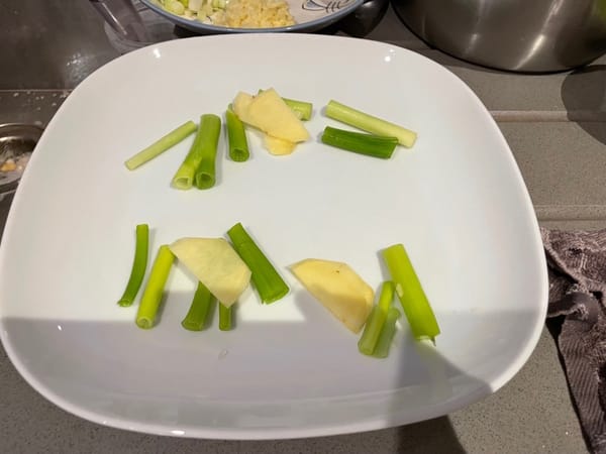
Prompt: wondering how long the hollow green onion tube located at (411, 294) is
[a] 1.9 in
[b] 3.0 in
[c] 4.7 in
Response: [a] 1.9 in

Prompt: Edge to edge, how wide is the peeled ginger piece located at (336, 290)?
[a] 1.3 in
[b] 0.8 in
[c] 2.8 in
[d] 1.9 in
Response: [b] 0.8 in

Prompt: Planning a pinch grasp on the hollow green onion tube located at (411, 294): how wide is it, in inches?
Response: 0.5 in

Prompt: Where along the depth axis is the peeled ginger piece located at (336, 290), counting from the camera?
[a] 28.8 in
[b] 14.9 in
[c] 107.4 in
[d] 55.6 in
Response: [b] 14.9 in

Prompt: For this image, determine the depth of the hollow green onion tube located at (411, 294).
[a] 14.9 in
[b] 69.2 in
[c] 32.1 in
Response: [a] 14.9 in

